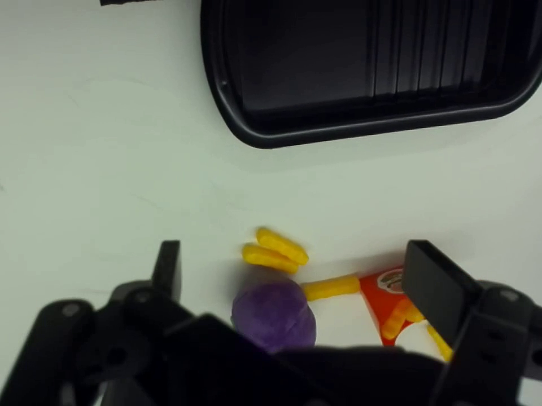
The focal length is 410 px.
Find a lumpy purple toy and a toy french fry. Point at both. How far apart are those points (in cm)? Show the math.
Lumpy purple toy: at (274, 320), depth: about 34.9 cm
Toy french fry: at (271, 240), depth: about 37.3 cm
Gap in the image plane: about 6.6 cm
Depth gap = 37.3 - 34.9 = 2.4 cm
Straight-line distance = sqrt(gap in the image plane^2 + depth gap^2) = sqrt(6.6^2 + 2.4^2) = 7.0 cm
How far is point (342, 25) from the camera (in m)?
0.306
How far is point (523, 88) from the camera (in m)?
0.312
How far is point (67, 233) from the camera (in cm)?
36.9
